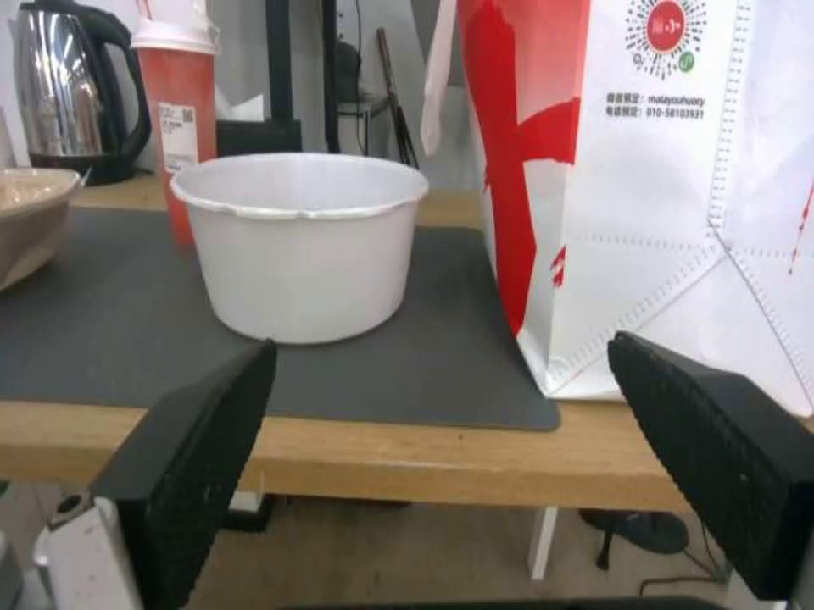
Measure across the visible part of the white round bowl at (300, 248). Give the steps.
Actual size ≈ 17.9 cm
Endpoints: (196, 248), (411, 248)
Apparent size = 411 - 196 = 215 px
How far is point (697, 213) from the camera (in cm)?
26.4
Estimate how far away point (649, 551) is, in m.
1.265
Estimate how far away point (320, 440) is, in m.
0.261
